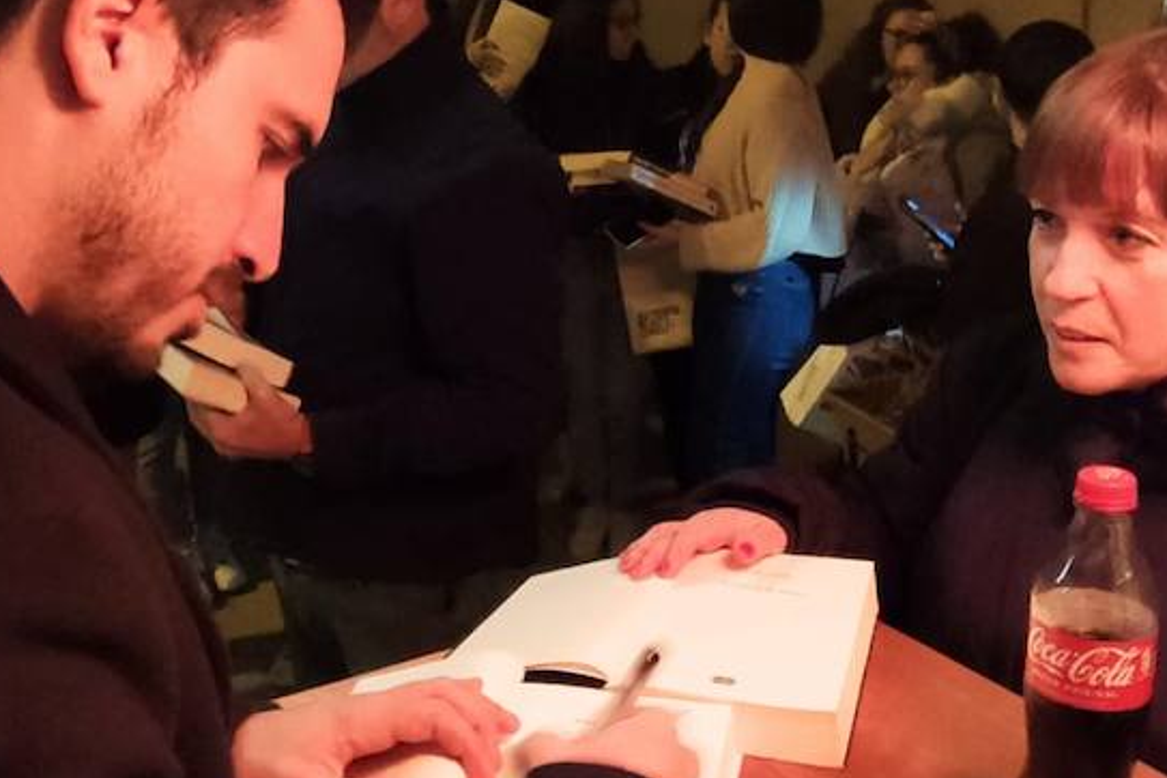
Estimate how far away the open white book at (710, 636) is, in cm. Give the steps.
Edges: (452, 654), (850, 741)
Real size ≈ 35.9 cm
Size in pixels = √((850 − 452)² + (741 − 654)²) = 407 px
Focal length ≈ 1560 px
Depth = focal length × real size ÷ size in pixels = 1560 × 35.9 ÷ 407 = 137.6 cm
